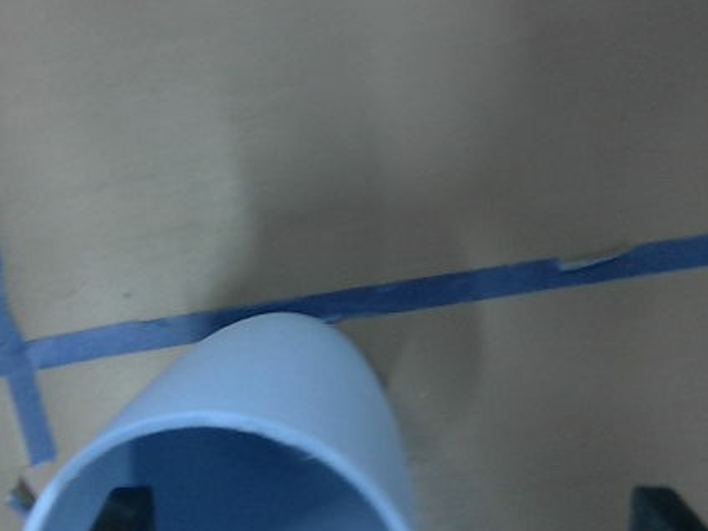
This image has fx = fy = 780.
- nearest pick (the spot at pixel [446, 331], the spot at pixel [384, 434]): spot at pixel [384, 434]
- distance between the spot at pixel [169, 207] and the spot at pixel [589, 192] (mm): 128
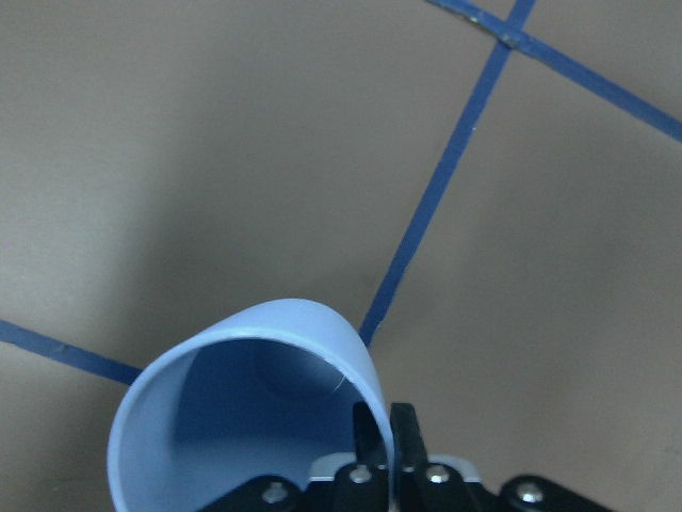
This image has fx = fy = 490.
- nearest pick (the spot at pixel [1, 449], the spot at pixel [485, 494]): spot at pixel [485, 494]
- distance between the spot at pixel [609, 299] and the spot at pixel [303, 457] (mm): 197
